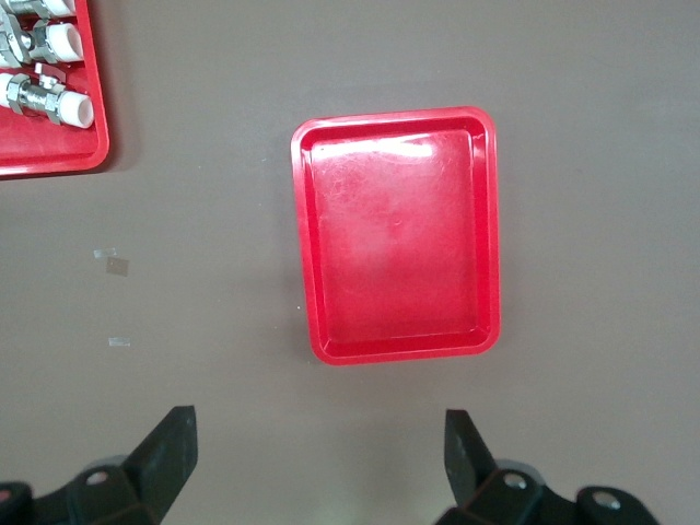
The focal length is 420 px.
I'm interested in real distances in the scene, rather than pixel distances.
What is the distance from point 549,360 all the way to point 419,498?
0.969 ft

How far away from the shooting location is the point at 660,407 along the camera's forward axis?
638 mm

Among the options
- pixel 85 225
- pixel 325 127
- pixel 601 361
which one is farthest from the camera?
pixel 601 361

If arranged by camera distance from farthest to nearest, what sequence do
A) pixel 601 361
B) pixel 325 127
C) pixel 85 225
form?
1. pixel 601 361
2. pixel 85 225
3. pixel 325 127

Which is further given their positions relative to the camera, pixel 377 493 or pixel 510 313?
pixel 377 493

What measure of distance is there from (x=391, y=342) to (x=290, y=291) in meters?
0.16

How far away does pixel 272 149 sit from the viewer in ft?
1.87

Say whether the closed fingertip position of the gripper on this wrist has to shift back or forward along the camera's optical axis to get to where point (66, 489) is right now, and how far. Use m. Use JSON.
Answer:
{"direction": "back", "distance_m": 0.061}

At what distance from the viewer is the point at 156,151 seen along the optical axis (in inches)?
22.39

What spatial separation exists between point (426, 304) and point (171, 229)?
374 mm

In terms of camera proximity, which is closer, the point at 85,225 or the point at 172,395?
the point at 85,225

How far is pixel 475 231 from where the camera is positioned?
1.934 ft

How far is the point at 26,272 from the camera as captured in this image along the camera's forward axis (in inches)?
23.44

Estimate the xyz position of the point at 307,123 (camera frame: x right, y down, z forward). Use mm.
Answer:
(-57, -180, 538)

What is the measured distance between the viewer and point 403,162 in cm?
57.3

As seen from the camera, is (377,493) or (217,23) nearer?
(217,23)

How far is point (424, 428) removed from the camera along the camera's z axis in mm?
641

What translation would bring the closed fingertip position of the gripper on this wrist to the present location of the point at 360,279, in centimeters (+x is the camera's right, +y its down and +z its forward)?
(2.2, -3.8, 43.6)

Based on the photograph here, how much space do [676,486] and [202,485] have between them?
0.74m

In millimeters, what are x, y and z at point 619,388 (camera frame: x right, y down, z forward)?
(403, 188, 633)

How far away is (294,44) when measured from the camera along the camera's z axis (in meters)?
0.55

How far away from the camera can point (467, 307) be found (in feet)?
2.00

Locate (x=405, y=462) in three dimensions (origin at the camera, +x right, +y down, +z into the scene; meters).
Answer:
(0.081, 0.306, 0.650)

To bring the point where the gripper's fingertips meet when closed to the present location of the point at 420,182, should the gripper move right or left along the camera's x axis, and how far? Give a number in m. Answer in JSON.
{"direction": "right", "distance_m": 0.103}

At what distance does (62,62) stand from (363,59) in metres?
0.38

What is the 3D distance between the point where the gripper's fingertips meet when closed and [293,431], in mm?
521

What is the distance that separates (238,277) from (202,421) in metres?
0.23
